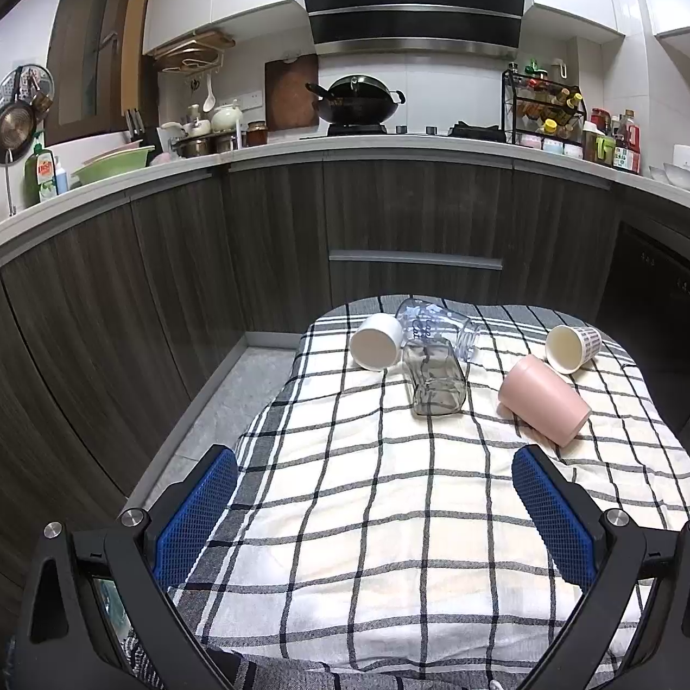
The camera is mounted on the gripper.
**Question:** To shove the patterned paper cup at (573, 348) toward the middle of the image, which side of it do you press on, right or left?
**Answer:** right

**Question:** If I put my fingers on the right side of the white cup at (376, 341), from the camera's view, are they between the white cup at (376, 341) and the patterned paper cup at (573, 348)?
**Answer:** yes

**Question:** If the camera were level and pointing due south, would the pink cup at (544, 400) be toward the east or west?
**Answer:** west

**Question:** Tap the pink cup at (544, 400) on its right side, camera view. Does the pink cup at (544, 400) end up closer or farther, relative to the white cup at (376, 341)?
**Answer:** closer

